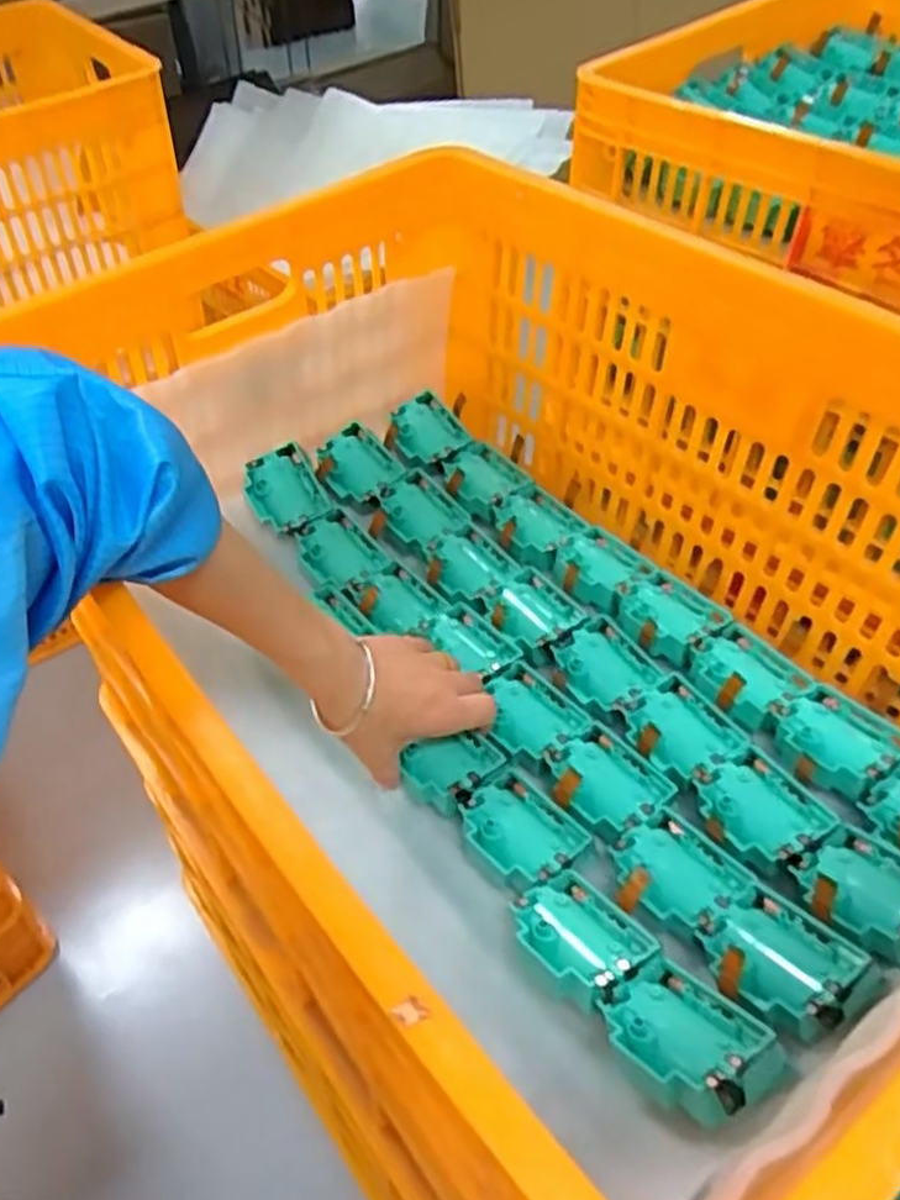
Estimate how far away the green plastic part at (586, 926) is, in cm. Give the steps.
Edge pixels: (532, 888), (623, 980)
Actual size ≈ 8.0 cm
Size in pixels = √((623 − 532)² + (980 − 888)²) = 129 px
Focal length ≈ 890 px
Depth = focal length × actual size / size in pixels = 890 × 8.0 / 129 = 55.2 cm
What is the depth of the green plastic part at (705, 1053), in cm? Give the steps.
Edge pixels: (607, 992), (761, 1100)
Actual size ≈ 10.3 cm
Size in pixels = √((761 − 607)² + (1100 − 992)²) = 188 px
Depth = focal length × actual size / size in pixels = 890 × 10.3 / 188 = 48.8 cm
